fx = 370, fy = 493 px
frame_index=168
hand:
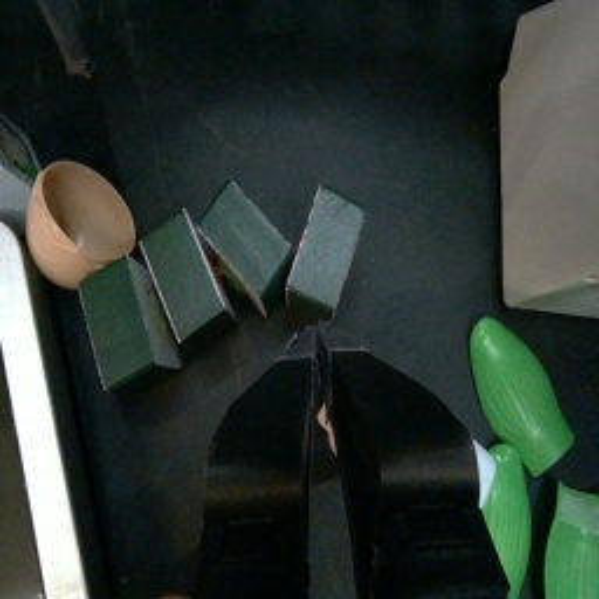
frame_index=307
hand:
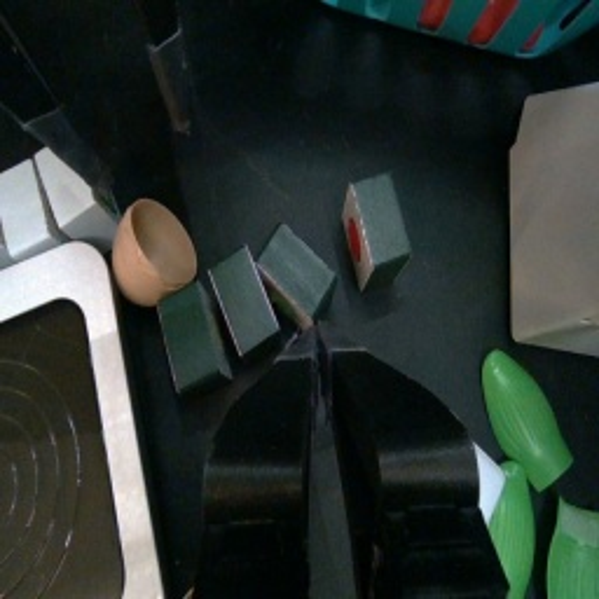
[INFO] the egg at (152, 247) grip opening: 4.2 centimeters
